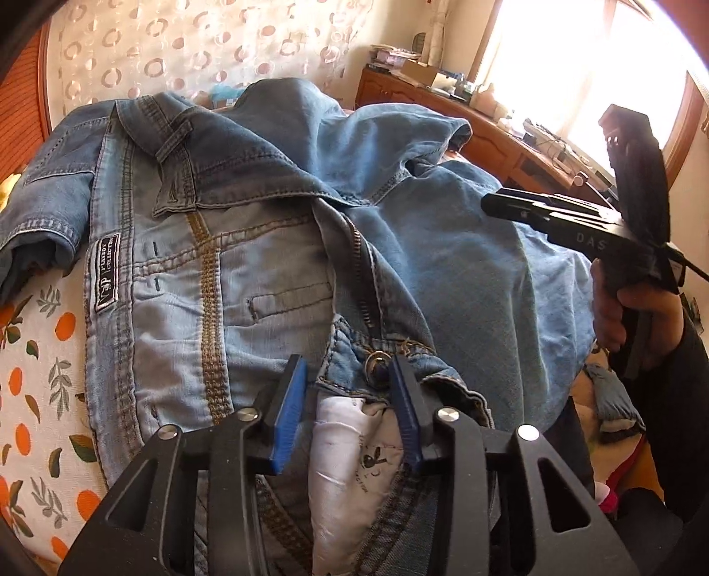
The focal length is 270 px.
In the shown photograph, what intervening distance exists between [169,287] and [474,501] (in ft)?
0.525

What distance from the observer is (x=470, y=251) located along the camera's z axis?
0.169 m

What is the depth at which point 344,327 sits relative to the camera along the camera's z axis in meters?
0.135

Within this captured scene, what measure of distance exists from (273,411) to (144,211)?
0.174 metres

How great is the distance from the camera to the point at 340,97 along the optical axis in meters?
1.697

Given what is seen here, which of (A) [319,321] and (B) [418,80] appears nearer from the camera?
(A) [319,321]

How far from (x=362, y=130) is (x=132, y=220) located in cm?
23.6

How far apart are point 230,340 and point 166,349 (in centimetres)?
3.2

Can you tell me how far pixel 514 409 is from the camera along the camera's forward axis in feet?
0.367

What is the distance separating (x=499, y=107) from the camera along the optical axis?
1.162 meters

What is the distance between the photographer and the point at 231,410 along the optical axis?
101 mm

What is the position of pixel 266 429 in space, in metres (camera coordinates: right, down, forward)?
(-0.024, 0.039, 0.072)

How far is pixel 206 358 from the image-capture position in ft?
0.360

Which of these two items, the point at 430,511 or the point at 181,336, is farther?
the point at 181,336

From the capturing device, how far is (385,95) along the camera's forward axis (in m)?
1.531

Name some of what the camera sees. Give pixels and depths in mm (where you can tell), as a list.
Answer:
- waistband button [375,361]: 124 mm
- orange-print sheet [31,377]

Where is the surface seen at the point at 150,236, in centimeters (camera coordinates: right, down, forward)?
(-13.0, -4.0, 14.3)

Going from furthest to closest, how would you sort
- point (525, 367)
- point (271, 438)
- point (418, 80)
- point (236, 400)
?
point (418, 80), point (525, 367), point (236, 400), point (271, 438)
